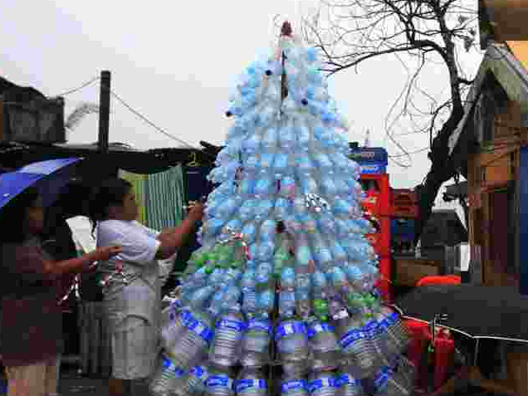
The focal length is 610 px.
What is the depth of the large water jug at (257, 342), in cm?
417.2
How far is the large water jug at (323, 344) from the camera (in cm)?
418.8
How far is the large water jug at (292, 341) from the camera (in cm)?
413.3
